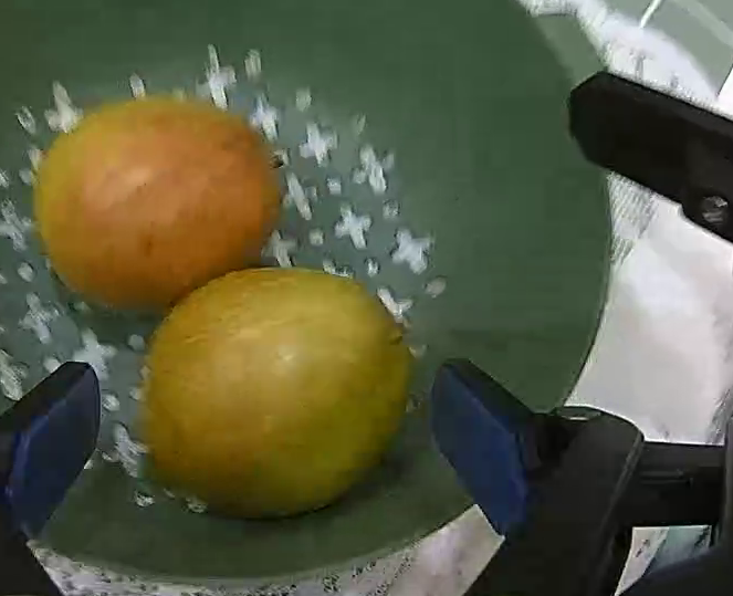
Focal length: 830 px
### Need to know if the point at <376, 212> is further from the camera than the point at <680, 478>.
yes

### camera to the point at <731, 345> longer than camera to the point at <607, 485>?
yes

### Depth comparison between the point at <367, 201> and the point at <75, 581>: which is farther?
the point at <367, 201>

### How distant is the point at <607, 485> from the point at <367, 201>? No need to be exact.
20 cm

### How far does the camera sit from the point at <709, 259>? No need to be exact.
31 cm

